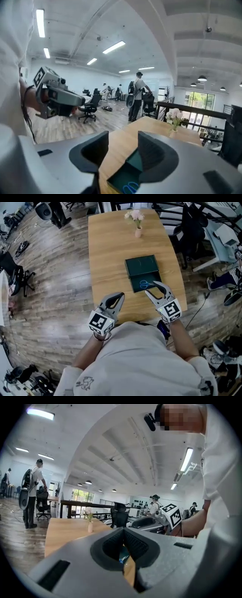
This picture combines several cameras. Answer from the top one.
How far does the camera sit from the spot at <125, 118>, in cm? Depth: 277.3 centimeters.
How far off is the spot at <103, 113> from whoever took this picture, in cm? Estimated at 310.3 centimeters.
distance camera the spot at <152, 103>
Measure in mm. 2513 millimeters, roughly.
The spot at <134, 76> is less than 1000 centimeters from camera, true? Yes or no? yes
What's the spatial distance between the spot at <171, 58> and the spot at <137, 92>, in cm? Somewhere around 145.8 centimeters.
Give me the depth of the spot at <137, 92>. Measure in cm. Maybe 221.9 centimeters.
